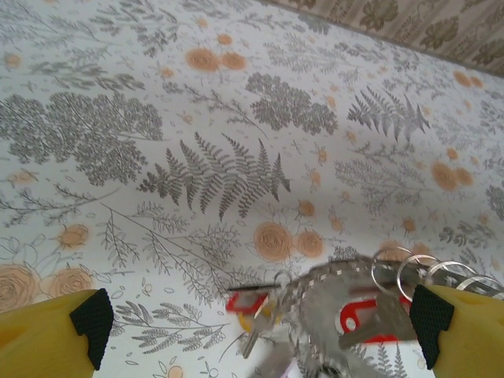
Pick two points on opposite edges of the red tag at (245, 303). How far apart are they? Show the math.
Actual size ≈ 1.8 cm
Edge pixels: (244, 313), (248, 291)
Size in the image = √((248 − 244)² + (313 − 291)²) = 22 px
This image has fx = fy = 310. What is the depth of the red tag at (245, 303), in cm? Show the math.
Distance from the camera = focal length × actual size / size in the image = 310 × 1.8 / 22 = 25.4 cm
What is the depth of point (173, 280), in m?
0.258
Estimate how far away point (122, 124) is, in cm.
30.6
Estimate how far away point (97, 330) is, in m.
0.087
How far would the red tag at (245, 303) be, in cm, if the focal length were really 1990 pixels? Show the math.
Distance from the camera = focal length × actual size / size in the image = 1990 × 1.8 / 22 = 162.8 cm
